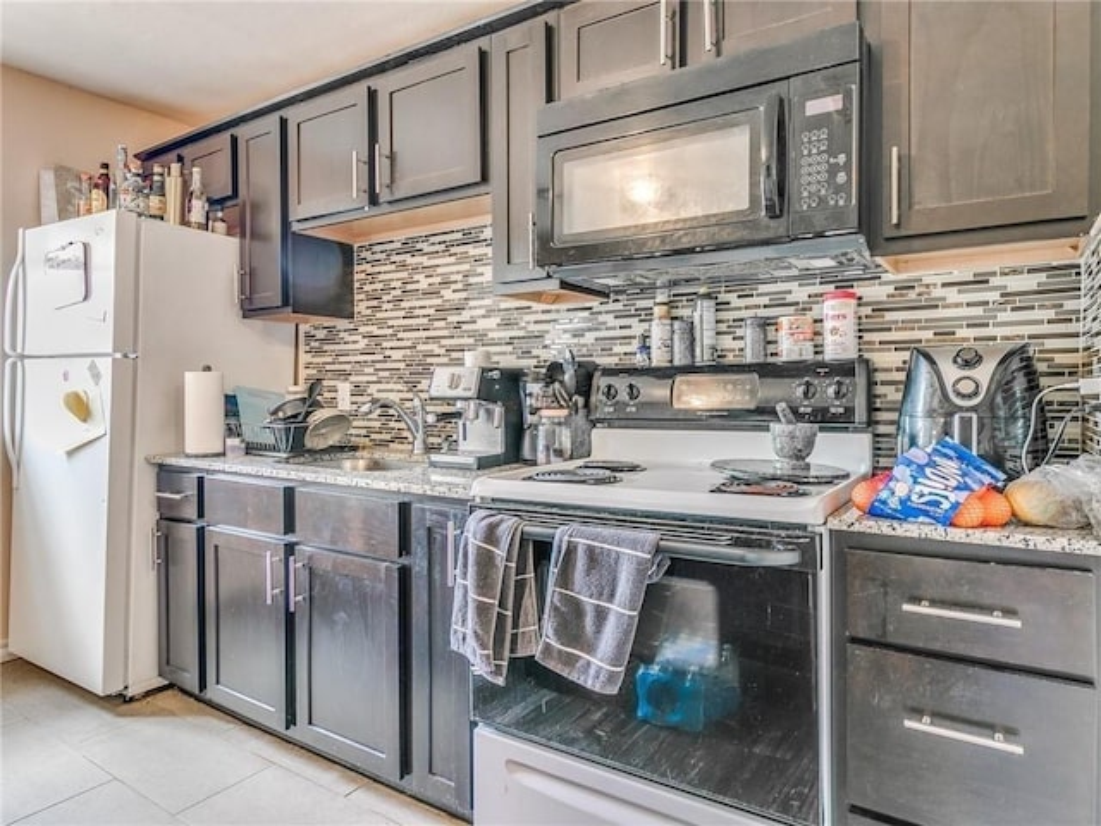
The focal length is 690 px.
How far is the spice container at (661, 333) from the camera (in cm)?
201.8
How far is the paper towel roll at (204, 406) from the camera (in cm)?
249.2
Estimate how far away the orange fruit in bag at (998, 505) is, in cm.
117.5
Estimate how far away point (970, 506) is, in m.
1.167
